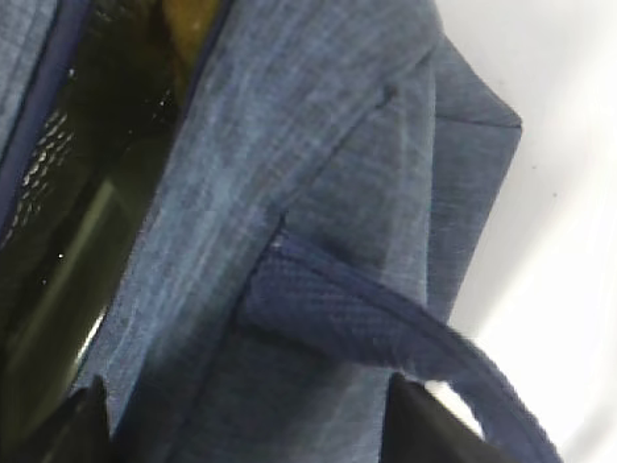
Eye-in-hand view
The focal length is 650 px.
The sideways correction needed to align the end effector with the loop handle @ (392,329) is 2.5 centimeters right.
